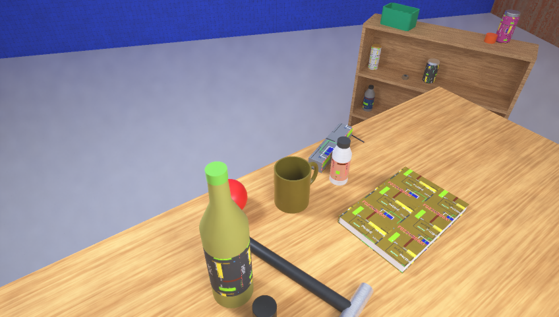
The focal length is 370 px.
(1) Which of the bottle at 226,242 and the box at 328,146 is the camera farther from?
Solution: The box.
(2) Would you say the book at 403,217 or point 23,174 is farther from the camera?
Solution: Point 23,174.
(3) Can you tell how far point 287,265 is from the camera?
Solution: 702 millimeters.
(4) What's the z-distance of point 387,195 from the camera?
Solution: 846 millimeters.
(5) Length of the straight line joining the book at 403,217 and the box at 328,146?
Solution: 268 millimeters.
